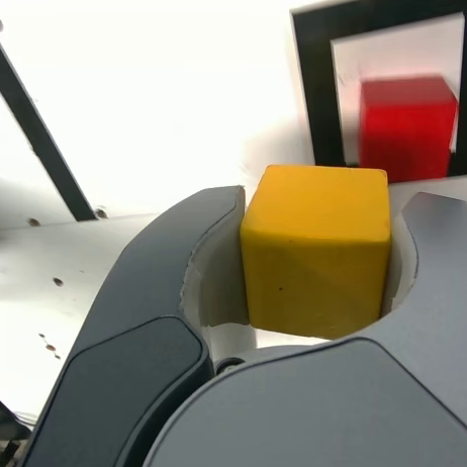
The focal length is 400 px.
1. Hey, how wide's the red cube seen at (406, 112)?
4.0 centimetres
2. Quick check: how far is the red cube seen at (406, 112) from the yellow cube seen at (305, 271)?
10.9 centimetres
